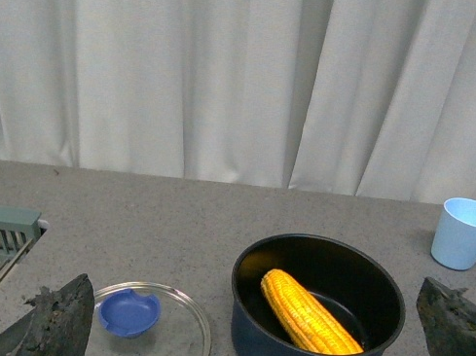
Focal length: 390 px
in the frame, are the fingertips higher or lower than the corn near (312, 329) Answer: higher
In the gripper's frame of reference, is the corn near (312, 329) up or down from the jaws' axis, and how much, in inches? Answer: down by 8.3
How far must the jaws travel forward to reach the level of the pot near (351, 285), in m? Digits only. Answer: 0.270
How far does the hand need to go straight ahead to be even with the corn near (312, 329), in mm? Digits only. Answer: 189
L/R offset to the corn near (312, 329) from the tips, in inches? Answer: right by 3.2
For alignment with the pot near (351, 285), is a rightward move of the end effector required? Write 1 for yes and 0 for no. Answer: 1
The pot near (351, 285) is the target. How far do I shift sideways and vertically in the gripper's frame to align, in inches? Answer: right by 5.8, then down by 8.8
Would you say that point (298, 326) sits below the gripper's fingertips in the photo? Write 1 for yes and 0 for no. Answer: 1
